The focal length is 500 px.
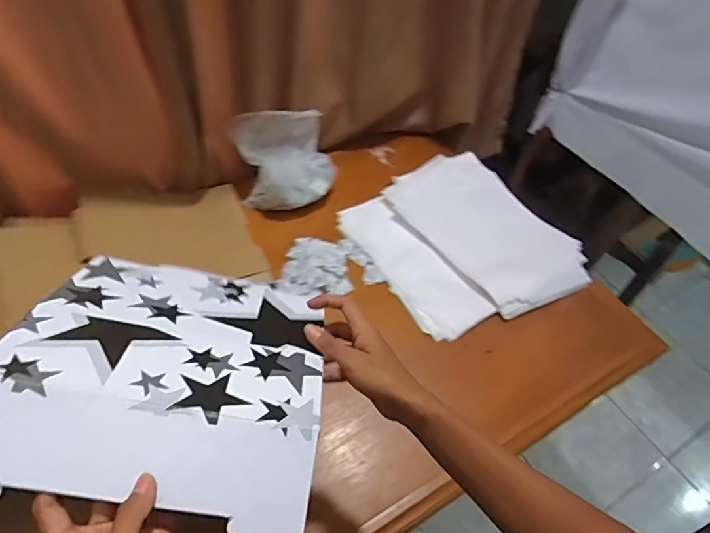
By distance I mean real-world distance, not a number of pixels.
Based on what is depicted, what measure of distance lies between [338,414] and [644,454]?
4.461 feet

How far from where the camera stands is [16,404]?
372 mm

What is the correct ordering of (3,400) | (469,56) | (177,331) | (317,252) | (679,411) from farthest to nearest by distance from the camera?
(679,411)
(469,56)
(317,252)
(177,331)
(3,400)

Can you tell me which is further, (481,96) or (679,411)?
(679,411)

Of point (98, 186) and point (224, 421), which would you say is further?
point (98, 186)

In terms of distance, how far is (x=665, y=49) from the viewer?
1.090m

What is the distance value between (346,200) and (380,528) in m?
0.652

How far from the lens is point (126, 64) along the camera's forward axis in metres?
0.797

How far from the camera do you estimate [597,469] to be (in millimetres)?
1592

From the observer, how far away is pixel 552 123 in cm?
137.4

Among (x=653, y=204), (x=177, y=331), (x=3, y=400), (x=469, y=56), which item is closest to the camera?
(x=3, y=400)

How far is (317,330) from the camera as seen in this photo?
0.509m

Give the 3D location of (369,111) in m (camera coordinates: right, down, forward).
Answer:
(0.033, -0.344, 1.108)

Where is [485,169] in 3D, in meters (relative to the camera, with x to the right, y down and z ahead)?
(0.306, -0.227, 1.168)

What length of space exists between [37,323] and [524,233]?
933mm

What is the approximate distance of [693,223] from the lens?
1.157 m

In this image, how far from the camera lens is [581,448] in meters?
1.615

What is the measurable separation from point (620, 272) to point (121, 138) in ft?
6.150

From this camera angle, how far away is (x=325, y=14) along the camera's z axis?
3.038 ft

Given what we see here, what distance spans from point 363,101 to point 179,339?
77.4cm

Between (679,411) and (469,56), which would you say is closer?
(469,56)

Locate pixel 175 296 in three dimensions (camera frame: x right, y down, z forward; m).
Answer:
(-0.202, 0.034, 0.553)

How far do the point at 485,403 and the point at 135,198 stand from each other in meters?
0.793
